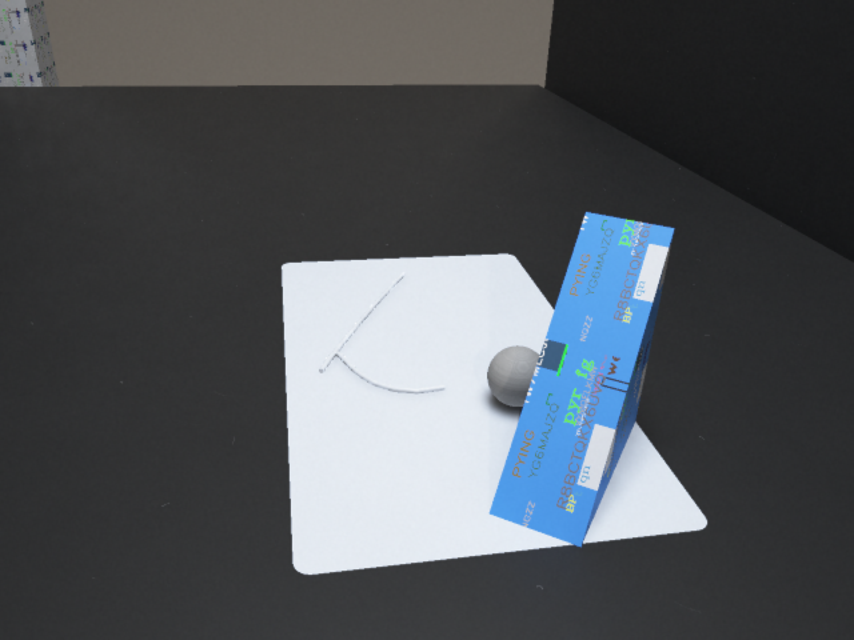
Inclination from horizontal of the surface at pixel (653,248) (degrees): 47°
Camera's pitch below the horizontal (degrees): 28°
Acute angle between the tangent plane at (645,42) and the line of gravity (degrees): 0°
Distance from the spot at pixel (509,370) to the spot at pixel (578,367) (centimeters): 7.3 centimetres
